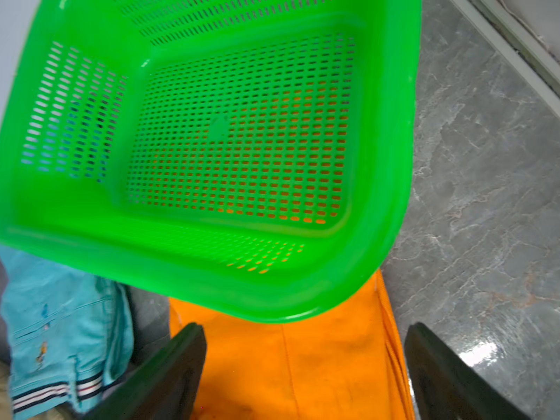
<question>How far away does the point at <265, 220> sit from the point where this was shot? Tell me briefly.</question>
<answer>The point at <265, 220> sits about 8.6 inches away.</answer>
<question>State how much farther from the camera the point at <231, 59> is than the point at <447, 252>. Tell me briefly.</question>
<answer>Just about 2.3 inches.</answer>
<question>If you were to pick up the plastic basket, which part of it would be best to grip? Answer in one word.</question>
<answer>Rim</answer>
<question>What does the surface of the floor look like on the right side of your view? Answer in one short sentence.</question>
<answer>The floor is grey with a marbled pattern of paler veins.</answer>
<question>Say the depth of the orange pants seen at <292, 371>. Tell me briefly.</question>
<answer>About 8.4 inches.</answer>
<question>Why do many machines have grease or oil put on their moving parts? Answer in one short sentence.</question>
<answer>Grease or oil reduces friction and wear between parts that rub together.</answer>
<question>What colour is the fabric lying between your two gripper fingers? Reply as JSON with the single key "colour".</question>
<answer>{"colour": "orange"}</answer>
<question>Camera-wise, the point at <48, 166> or the point at <316, 48>, which is closer? Tell me briefly.</question>
<answer>The point at <316, 48> is closer.</answer>
